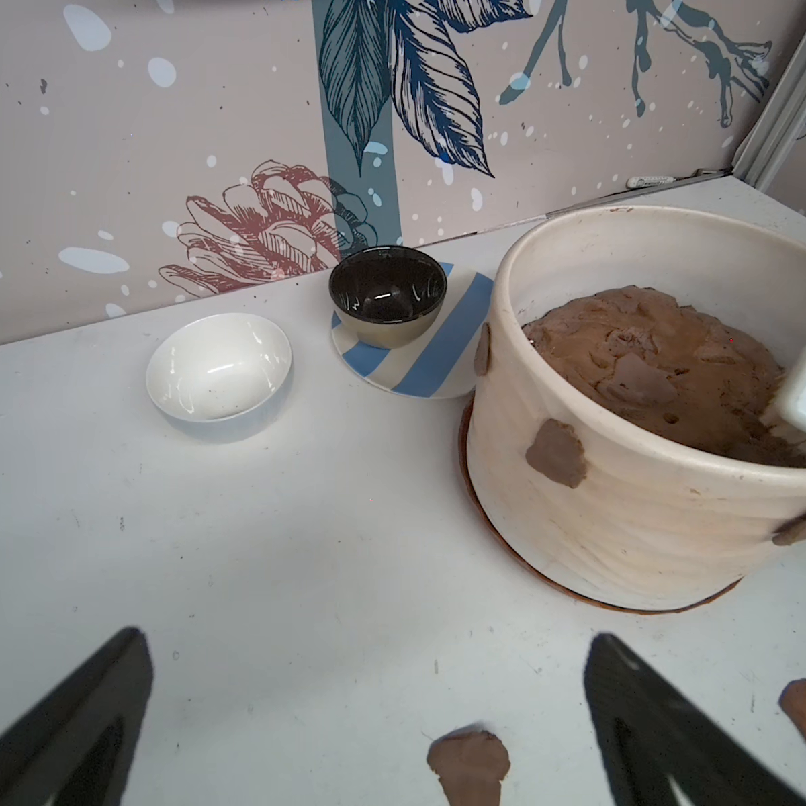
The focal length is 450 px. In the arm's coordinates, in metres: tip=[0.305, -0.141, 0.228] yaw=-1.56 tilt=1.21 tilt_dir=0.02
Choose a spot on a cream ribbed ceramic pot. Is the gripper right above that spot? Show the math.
Cream ribbed ceramic pot: pixel (671, 516)
Going straight down, the gripper lands at: (378, 766)
Gap right in the picture ≈ 0.130 m
Gap up in the picture ≈ 0.070 m
Picture right, in the arm's axes = (cos(yaw), sin(yaw)) = (cos(-1.56), sin(-1.56)) = (0.011, -1.000)
Picture up, in the arm's axes = (-sin(yaw), cos(yaw)) = (1.000, 0.011)
Move = gap right × picture right + gap up × picture up = 0.130 × (0.011, -1.000) + 0.070 × (1.000, 0.011) = (0.071, -0.129) m
Target = tip + move = (0.305, -0.141) + (0.071, -0.129) = (0.376, -0.270) m
Length of the move = √(0.071² + (-0.129)²) = 0.147 m
Lined up (within 0.02 m)? 0.147 ≥ 0.02, so no
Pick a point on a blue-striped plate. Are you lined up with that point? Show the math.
Blue-striped plate: pixel (425, 367)
Going straight down, the gripper lands at: (378, 766)
Gap right in the picture ≈ 0.048 m
Gap up in the picture ≈ 0.290 m
Picture right, in the arm's axes = (cos(yaw), sin(yaw)) = (cos(-1.56), sin(-1.56)) = (0.011, -1.000)
Picture up, in the arm's axes = (-sin(yaw), cos(yaw)) = (1.000, 0.011)
Move = gap right × picture right + gap up × picture up = 0.048 × (0.011, -1.000) + 0.290 × (1.000, 0.011) = (0.291, -0.045) m
Target = tip + move = (0.305, -0.141) + (0.291, -0.045) = (0.596, -0.186) m
Length of the move = √(0.291² + (-0.045)²) = 0.294 m
Lined up (within 0.02 m)? 0.294 ≥ 0.02, so no
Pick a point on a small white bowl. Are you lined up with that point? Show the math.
Small white bowl: pixel (219, 367)
Going straight down, the gripper lands at: (378, 766)
Gap right in the picture ≈ -0.144 m
Gap up in the picture ≈ 0.272 m
Picture right, in the arm's axes = (cos(yaw), sin(yaw)) = (cos(-1.56), sin(-1.56)) = (0.011, -1.000)
Picture up, in the arm's axes = (-sin(yaw), cos(yaw)) = (1.000, 0.011)
Move = gap right × picture right + gap up × picture up = -0.144 × (0.011, -1.000) + 0.272 × (1.000, 0.011) = (0.270, 0.147) m
Target = tip + move = (0.305, -0.141) + (0.270, 0.147) = (0.575, 0.006) m
Length of the move = √(0.270² + 0.147²) = 0.307 m
Lined up (within 0.02 m)? 0.307 ≥ 0.02, so no
